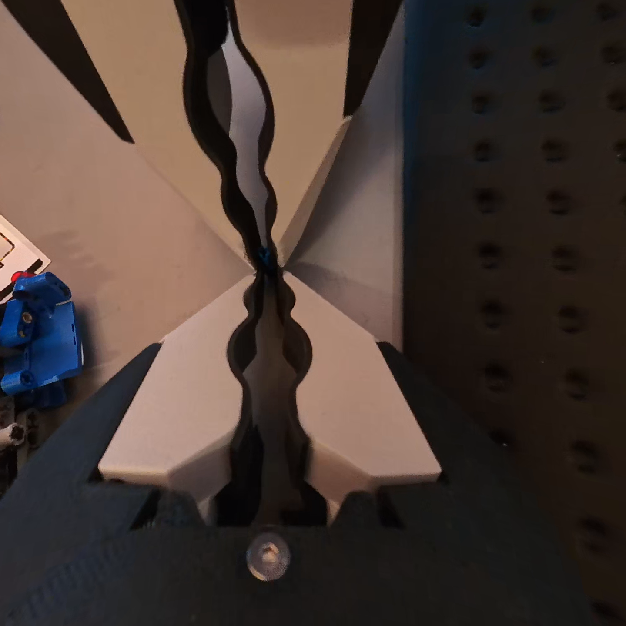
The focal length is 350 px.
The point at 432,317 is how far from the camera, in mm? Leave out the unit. 135
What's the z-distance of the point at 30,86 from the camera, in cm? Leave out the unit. 17.8
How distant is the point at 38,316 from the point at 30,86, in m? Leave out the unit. 0.140
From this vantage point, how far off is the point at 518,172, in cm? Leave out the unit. 14.1
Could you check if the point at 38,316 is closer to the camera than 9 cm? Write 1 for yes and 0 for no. 0
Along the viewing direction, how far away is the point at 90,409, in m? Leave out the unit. 0.071
